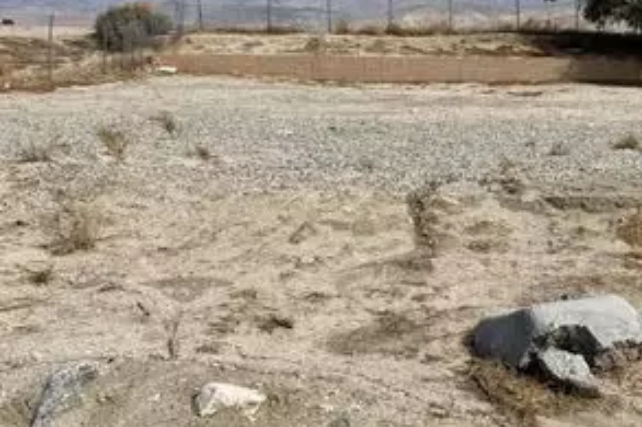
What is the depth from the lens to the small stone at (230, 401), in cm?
656.6
